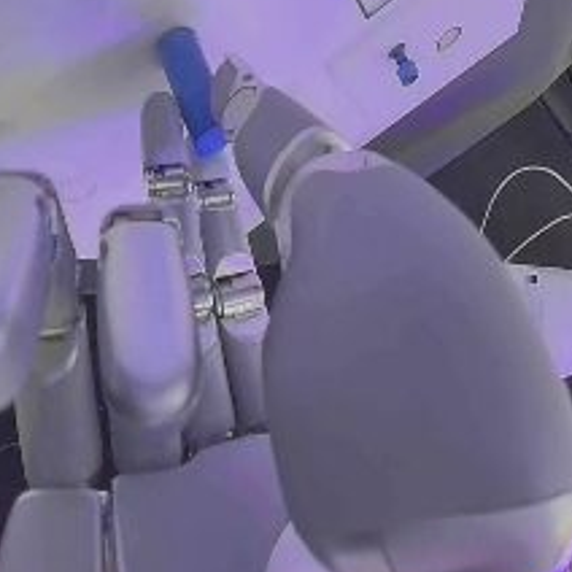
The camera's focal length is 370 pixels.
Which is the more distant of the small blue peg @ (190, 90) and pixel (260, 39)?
Pixel (260, 39) lies farther out.

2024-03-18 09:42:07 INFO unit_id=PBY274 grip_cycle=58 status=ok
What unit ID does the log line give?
The unit ID in the log line is PBY274.

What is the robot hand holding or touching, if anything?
It is holding a blue cylinder between its thumb and fingertips.

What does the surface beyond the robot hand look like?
It is a pale, smooth surface with a purple tint from the lighting.

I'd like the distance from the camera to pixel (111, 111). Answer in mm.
Depth: 156 mm.

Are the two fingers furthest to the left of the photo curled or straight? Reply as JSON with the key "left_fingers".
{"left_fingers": "curled"}

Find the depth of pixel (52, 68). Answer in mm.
I'd estimate 118 mm.

